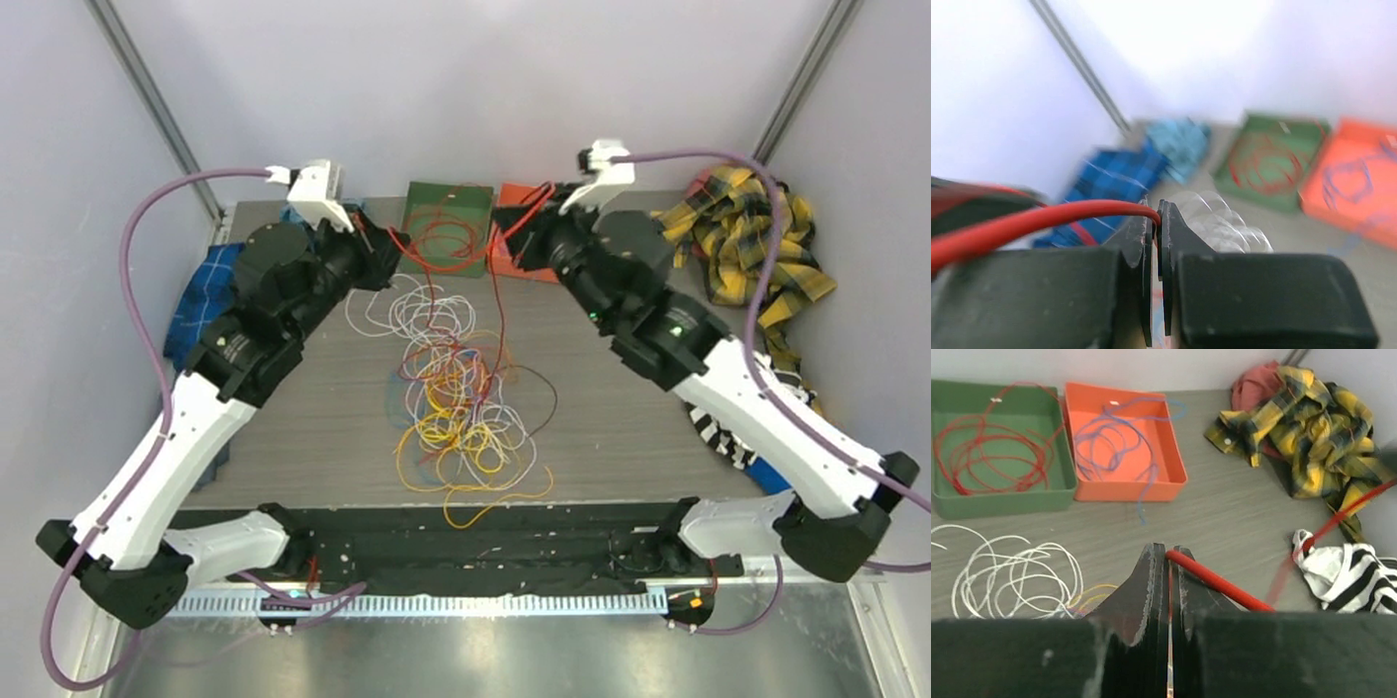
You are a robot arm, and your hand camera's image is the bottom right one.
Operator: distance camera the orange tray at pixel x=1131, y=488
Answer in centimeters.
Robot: 60.9 cm
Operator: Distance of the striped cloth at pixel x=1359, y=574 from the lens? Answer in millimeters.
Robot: 657 mm
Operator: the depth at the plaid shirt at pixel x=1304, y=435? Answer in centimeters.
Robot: 74.3 cm
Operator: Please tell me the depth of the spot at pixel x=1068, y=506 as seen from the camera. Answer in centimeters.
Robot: 60.4 cm
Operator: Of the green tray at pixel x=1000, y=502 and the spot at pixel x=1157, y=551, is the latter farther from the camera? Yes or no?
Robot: no
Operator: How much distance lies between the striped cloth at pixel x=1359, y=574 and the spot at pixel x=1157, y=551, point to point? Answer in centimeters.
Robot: 63.0 cm
